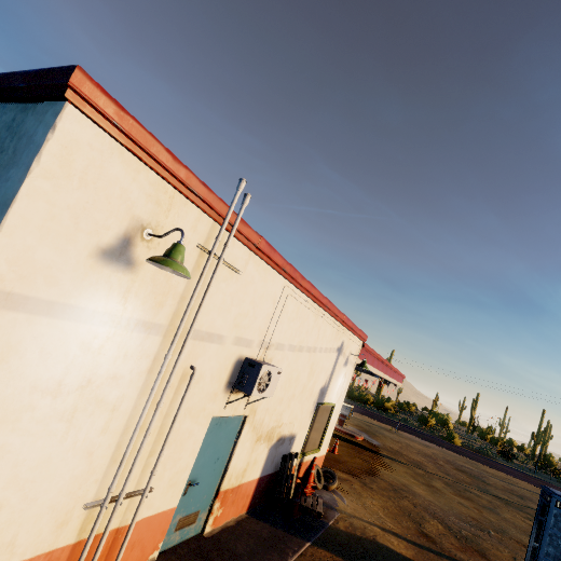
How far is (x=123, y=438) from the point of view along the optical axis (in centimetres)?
407

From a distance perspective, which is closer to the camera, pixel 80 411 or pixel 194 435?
pixel 80 411

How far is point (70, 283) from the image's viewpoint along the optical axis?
3.20 metres

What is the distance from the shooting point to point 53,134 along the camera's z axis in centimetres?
285

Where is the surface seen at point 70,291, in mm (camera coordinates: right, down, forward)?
(-1897, 115, 3214)

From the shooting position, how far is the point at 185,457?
5.11 metres

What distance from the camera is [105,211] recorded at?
3.33 m

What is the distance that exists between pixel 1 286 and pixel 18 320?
1.06 feet

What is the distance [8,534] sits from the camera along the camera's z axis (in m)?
3.19

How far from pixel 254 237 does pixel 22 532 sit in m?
4.14

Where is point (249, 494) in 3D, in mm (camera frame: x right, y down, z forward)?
(-650, 4614, 7232)

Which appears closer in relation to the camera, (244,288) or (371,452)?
(244,288)

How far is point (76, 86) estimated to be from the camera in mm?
2841

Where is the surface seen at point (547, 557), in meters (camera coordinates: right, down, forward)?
(5.60, 5.81, 6.74)

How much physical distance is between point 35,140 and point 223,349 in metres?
3.44

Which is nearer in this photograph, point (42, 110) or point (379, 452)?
point (42, 110)

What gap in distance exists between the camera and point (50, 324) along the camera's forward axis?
10.2 ft

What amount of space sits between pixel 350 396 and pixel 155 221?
1672 inches

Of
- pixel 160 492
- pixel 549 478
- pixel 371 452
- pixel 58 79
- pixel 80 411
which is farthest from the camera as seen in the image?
pixel 549 478

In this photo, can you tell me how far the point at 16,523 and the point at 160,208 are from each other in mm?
3319

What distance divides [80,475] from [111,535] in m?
1.22

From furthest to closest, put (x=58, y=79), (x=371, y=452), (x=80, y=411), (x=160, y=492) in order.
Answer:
(x=371, y=452)
(x=160, y=492)
(x=80, y=411)
(x=58, y=79)

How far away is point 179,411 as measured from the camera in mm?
4604
